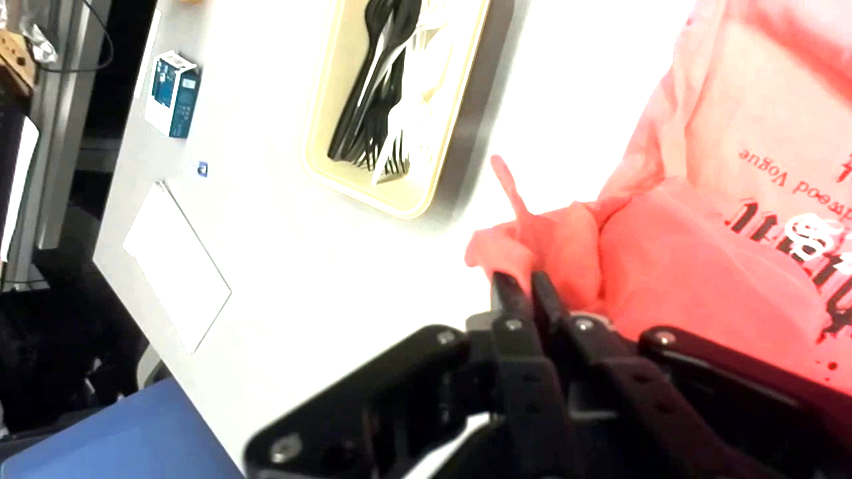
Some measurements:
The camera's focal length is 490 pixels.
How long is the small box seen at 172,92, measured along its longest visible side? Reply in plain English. Around 10 centimeters long.
